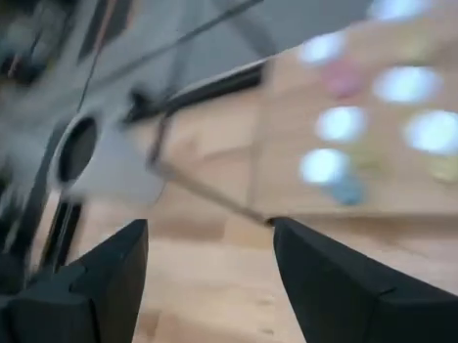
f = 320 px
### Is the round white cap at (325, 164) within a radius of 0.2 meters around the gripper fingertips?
Yep.

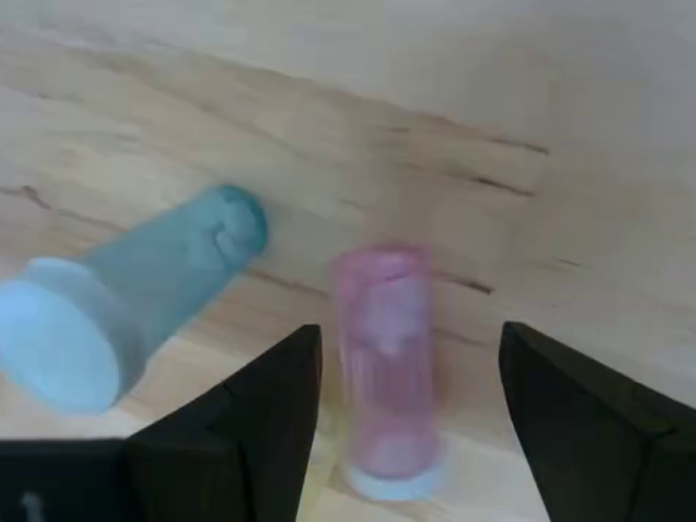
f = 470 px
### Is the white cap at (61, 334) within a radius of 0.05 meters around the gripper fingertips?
Nope.

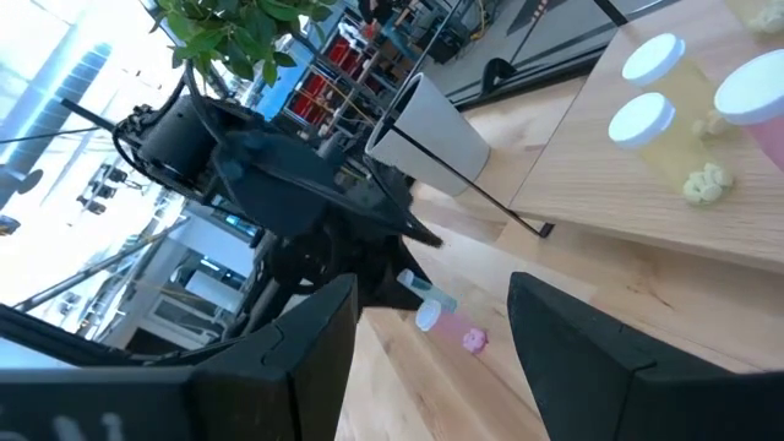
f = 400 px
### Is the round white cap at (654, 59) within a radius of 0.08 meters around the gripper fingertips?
Nope.

